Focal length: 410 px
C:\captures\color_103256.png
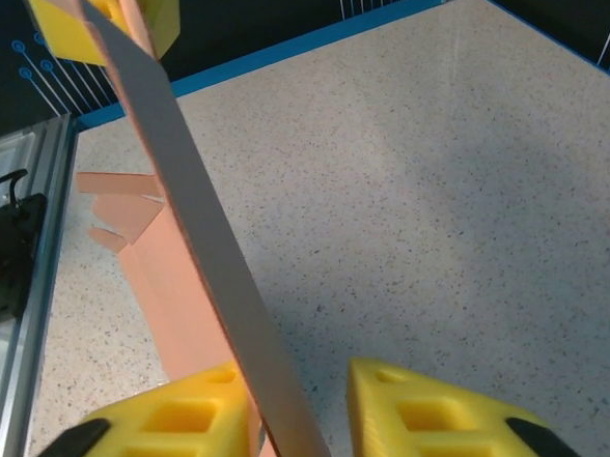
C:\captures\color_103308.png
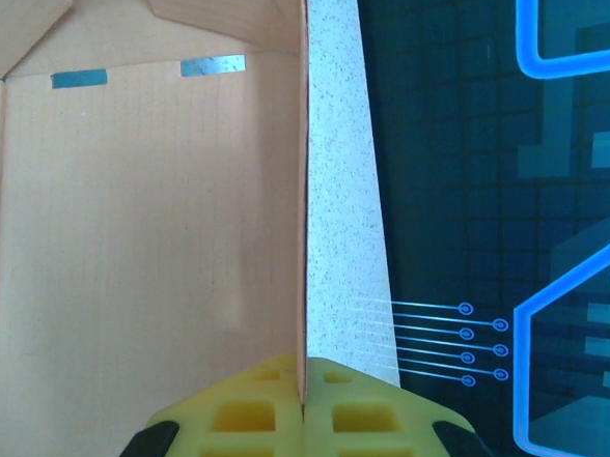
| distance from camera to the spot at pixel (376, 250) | 46.9 cm |
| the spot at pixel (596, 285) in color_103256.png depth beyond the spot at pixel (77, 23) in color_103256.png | 20.3 cm |
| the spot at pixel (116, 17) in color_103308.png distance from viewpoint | 11.1 cm |
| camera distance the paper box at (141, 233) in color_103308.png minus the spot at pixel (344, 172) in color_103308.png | -26.1 cm |
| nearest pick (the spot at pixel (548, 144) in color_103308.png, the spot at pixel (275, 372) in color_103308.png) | the spot at pixel (275, 372) in color_103308.png |
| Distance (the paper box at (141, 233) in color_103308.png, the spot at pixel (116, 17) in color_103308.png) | 6.1 cm |
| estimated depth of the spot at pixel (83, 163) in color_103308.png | 12.1 cm |
